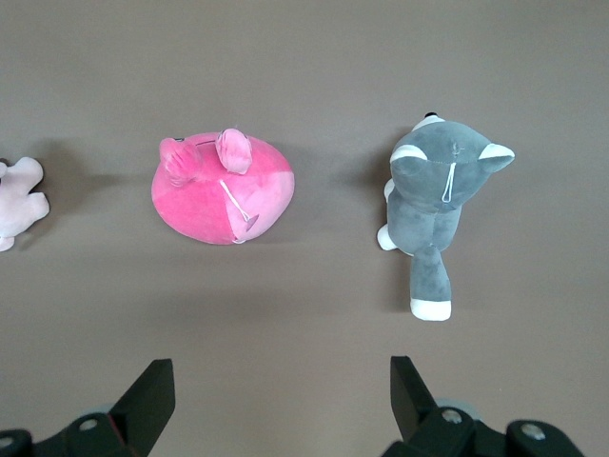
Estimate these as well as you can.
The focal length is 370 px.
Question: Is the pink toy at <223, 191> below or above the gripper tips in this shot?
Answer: above

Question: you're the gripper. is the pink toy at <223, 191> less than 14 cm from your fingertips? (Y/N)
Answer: N

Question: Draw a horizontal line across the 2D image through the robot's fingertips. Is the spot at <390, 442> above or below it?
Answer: below

